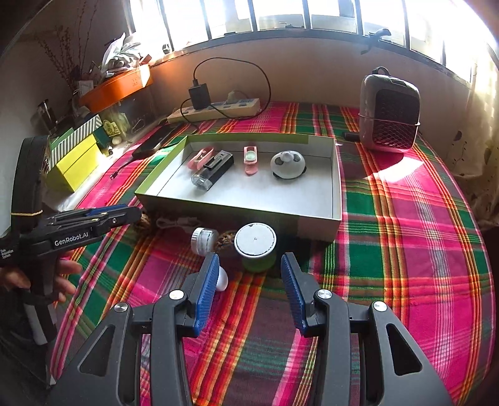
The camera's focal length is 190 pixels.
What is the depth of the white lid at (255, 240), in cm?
15.4
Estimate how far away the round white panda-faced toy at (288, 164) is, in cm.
24.3
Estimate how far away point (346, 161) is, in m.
0.255
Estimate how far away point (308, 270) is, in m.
0.159
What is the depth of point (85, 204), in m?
0.297
